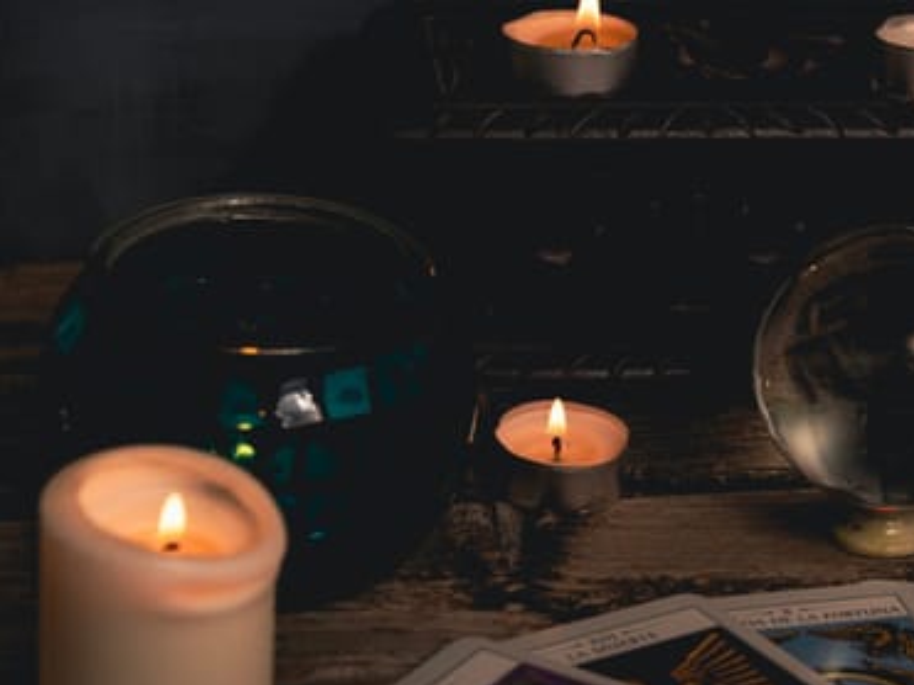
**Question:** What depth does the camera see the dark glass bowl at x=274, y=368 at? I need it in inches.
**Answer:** I'd estimate 29.4in.

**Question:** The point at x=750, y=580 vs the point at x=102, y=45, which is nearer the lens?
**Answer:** The point at x=750, y=580 is nearer.

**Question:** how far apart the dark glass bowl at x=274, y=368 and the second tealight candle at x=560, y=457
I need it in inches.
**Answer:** I get 5.6in.

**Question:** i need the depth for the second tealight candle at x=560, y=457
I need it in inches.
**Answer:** Estimated at 34.3in.

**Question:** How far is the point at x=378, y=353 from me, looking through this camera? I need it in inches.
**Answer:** Approximately 30.0in.

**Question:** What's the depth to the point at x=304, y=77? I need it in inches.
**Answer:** Around 39.3in.

